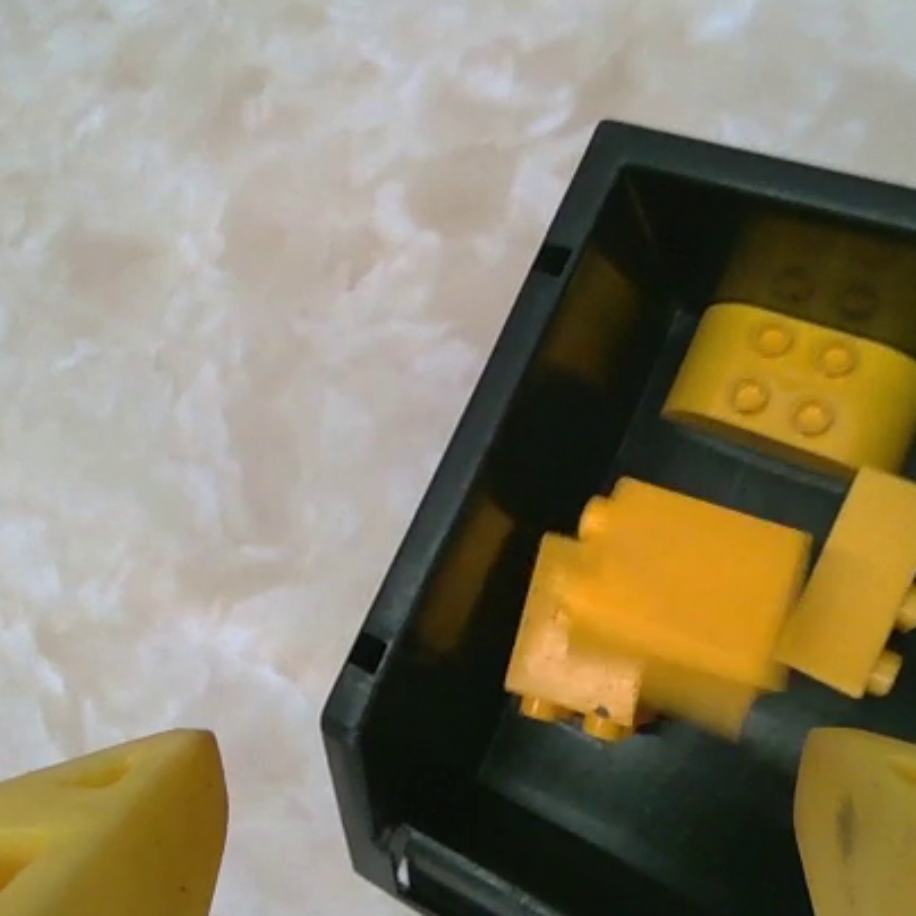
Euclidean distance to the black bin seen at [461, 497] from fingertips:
9.3 cm
